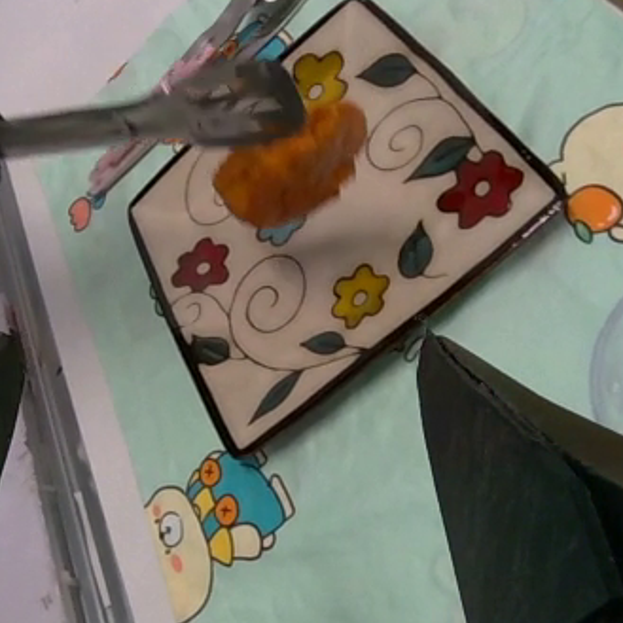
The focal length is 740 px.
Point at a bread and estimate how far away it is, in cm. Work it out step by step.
Position in the image: (288, 160)
Edge pixels: (228, 205), (365, 133)
Size in pixels = √((365 - 228)² + (205 - 133)²) = 155 px
Real size ≈ 7.3 cm
Depth = focal length · real size / size in pixels = 740 · 7.3 / 155 = 34.9 cm
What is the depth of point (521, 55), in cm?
39.0
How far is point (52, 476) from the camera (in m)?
0.48
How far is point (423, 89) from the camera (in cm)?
40.2
